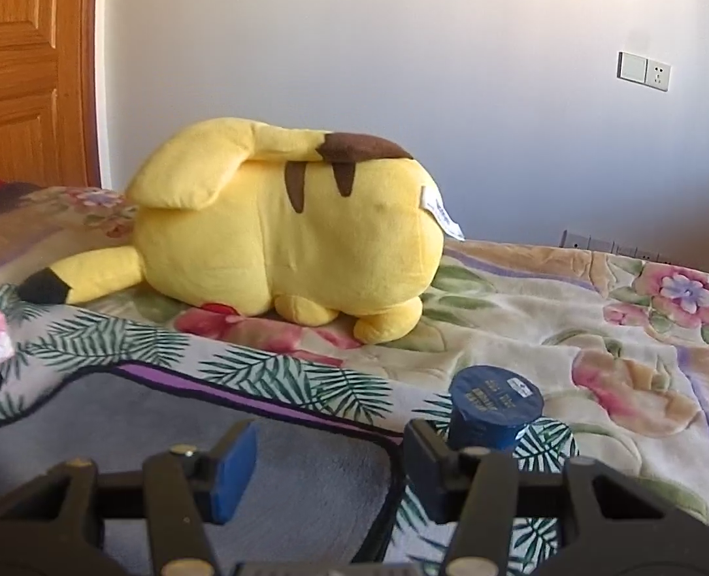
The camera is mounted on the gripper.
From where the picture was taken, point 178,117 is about 1.63m away.
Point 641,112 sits 1.21m from the camera.
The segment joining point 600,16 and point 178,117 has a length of 1.47m.
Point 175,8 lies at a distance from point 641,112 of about 1.58m.
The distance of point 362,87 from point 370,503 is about 1.37m.
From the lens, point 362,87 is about 1.43m away.
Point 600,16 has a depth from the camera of 1.13m.
